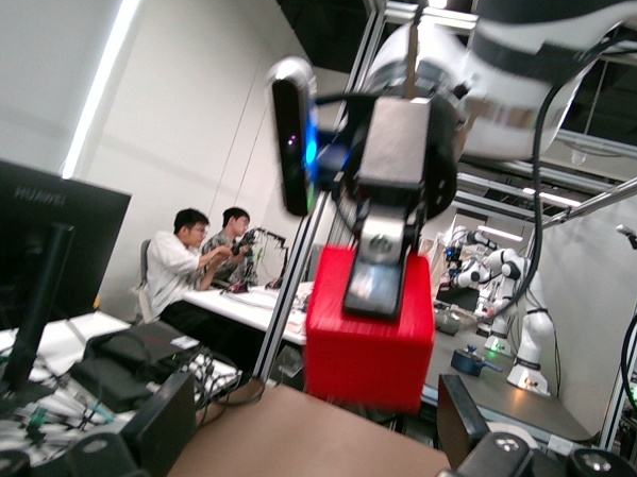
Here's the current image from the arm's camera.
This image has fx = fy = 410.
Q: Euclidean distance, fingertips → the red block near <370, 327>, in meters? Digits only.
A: 0.051
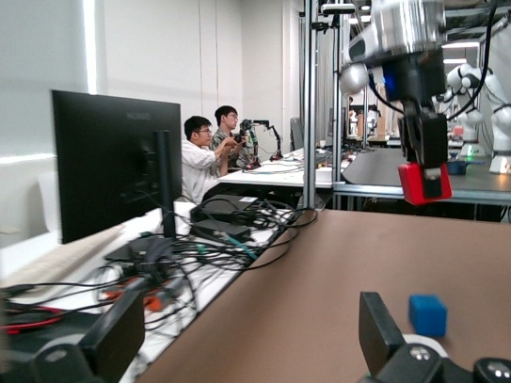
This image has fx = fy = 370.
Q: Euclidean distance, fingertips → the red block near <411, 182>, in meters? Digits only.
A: 0.351
